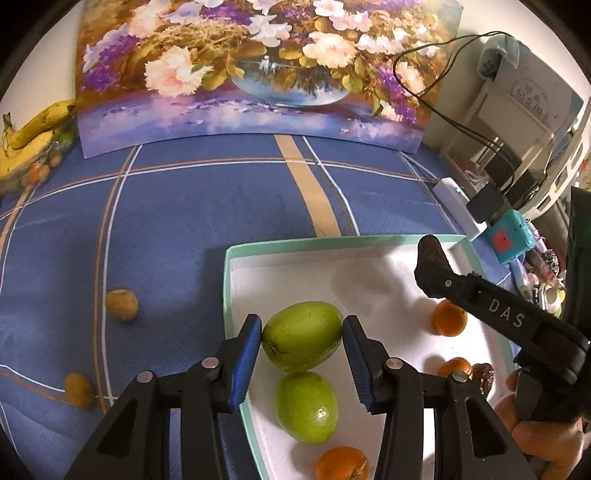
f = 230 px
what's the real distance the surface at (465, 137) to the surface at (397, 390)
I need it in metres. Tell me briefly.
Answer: roughly 0.67 metres
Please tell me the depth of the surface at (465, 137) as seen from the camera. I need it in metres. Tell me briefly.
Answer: The depth is 0.42 metres.
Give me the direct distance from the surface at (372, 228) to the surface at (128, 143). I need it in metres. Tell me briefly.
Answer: Looks like 0.33 metres.
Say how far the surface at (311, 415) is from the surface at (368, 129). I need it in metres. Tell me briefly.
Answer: I get 0.39 metres.
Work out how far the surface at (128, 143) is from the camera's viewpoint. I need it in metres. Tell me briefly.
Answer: About 0.21 metres.
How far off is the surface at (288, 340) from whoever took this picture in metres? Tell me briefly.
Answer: The surface at (288, 340) sits about 0.11 metres away.
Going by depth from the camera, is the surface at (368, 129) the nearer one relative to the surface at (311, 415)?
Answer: nope
